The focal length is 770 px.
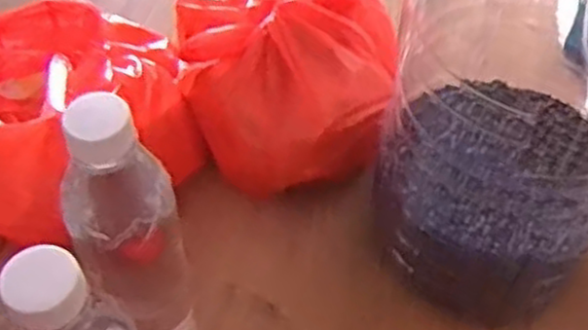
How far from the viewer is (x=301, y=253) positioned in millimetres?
590

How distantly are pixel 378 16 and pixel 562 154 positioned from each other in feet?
0.620

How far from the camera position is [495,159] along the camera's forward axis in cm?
53.2

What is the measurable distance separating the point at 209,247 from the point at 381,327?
0.148 meters

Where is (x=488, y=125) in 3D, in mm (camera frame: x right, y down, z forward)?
(140, -29, 552)

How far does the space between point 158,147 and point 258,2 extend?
0.139m

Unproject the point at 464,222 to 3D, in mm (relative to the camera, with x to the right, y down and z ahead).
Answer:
(110, 37, 495)

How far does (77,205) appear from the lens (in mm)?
403

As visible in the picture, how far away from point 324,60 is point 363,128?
59 millimetres

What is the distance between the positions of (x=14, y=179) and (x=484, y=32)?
41.5 centimetres

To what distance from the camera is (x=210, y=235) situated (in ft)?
1.995

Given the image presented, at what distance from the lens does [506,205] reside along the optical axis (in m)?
0.504

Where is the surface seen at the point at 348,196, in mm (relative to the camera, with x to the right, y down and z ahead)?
(43, 25, 608)

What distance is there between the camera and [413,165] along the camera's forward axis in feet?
1.714

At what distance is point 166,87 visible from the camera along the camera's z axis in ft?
1.948

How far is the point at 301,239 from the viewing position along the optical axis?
0.596 metres

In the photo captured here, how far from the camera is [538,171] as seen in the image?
52.5cm

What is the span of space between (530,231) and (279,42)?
0.746 ft
